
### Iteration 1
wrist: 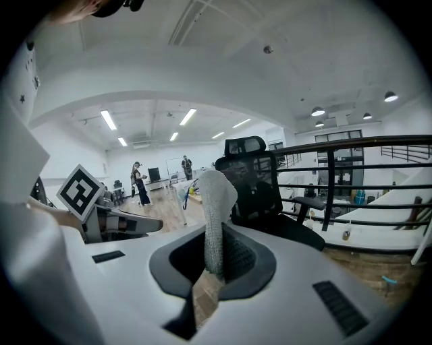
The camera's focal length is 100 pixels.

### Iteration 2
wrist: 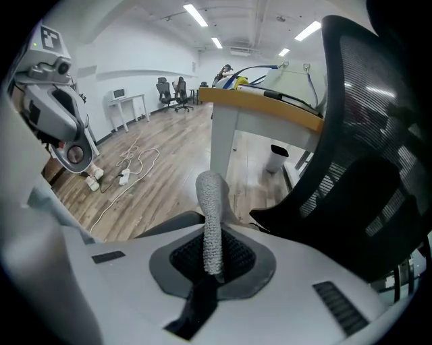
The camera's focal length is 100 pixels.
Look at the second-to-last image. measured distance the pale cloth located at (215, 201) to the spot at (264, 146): 0.83 m.

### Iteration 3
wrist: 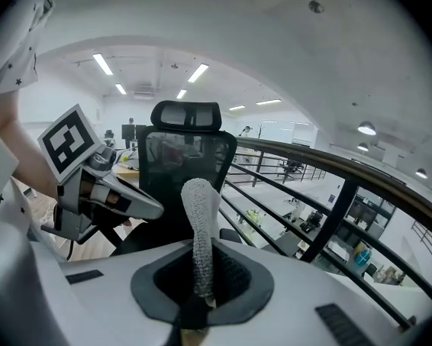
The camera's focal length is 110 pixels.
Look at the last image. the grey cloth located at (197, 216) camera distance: 0.10 m.

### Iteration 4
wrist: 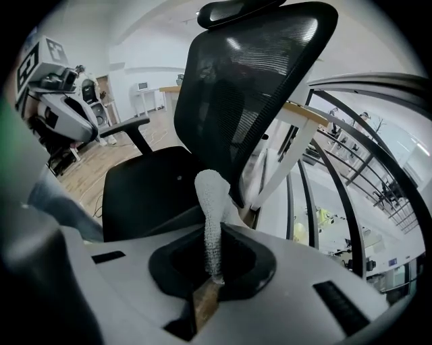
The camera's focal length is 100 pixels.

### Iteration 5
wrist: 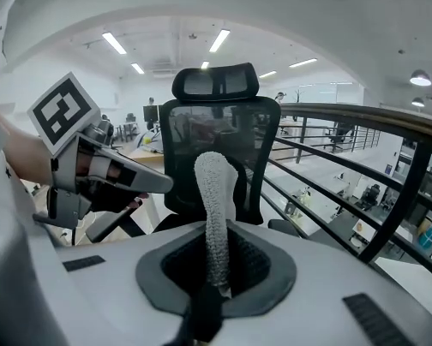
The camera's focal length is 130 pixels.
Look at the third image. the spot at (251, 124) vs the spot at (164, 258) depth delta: 5.64 m.
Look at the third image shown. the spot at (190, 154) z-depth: 0.56 m.
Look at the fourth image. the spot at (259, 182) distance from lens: 1.00 m.
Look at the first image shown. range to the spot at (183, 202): 0.89 m.
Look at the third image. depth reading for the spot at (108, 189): 0.11 m.
